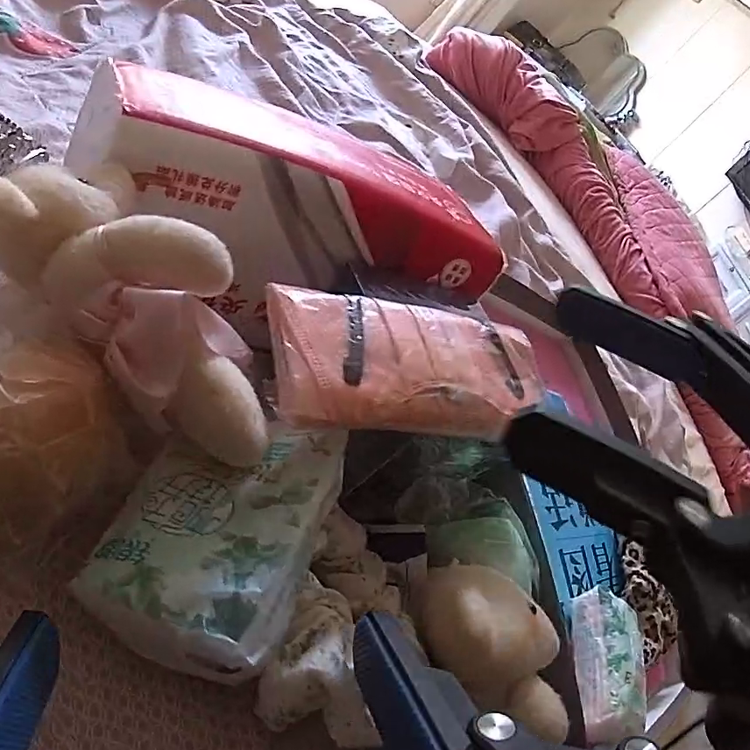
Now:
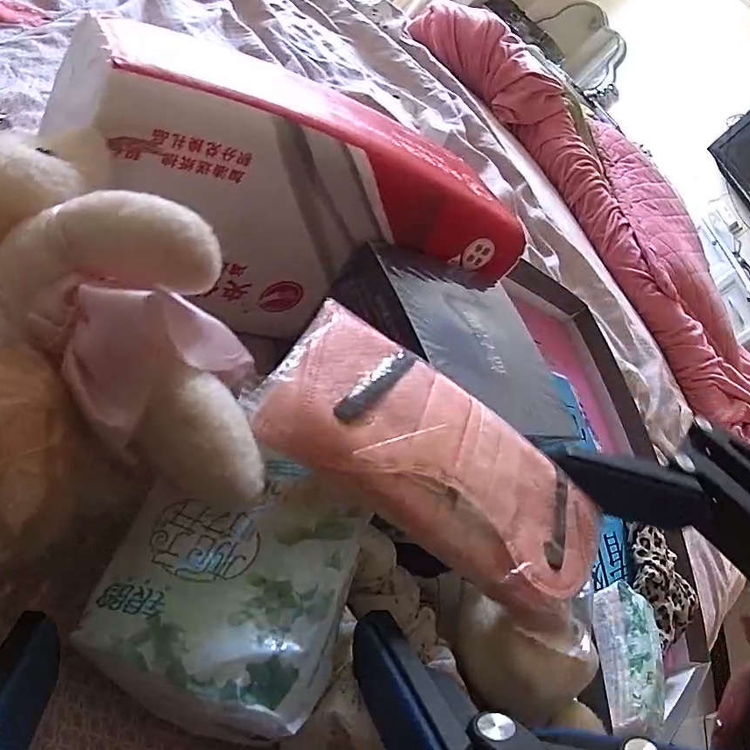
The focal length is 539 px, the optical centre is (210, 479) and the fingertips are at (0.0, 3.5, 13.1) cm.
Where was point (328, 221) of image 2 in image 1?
[311, 245]
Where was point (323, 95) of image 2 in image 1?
[311, 132]
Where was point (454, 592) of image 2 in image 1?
[420, 575]
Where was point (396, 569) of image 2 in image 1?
[365, 552]
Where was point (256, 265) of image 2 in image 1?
[249, 282]
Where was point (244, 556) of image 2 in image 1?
[218, 518]
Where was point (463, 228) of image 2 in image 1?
[440, 249]
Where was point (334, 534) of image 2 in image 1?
[296, 500]
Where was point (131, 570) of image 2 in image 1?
[125, 527]
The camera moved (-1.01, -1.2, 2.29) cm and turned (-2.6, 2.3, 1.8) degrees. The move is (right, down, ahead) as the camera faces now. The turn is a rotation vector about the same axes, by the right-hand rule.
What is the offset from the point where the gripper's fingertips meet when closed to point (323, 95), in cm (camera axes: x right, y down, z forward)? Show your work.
Same point in image 1: (311, 132)
Lens distortion: too large to triangulate
Estimated depth ≈ 14.4 cm
Right of the camera ≈ 3.8 cm
Down from the camera ≈ -12.9 cm
Offset = (right, down, depth) - fingertips = (3.8, -12.9, 14.4) - (0.0, 3.5, 13.1) = (3.8, -16.4, 1.3) cm
Would the fingertips close on that exact spot? no
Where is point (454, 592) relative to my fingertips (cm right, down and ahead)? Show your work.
Same point in image 1: (420, 575)
Lens distortion: too large to triangulate
Estimated depth ≈ 14.8 cm
Right of the camera ≈ 7.3 cm
Down from the camera ≈ 3.4 cm
Offset = (right, down, depth) - fingertips = (7.3, 3.4, 14.8) - (0.0, 3.5, 13.1) = (7.3, -0.1, 1.7) cm
Would the fingertips close on that exact spot? no
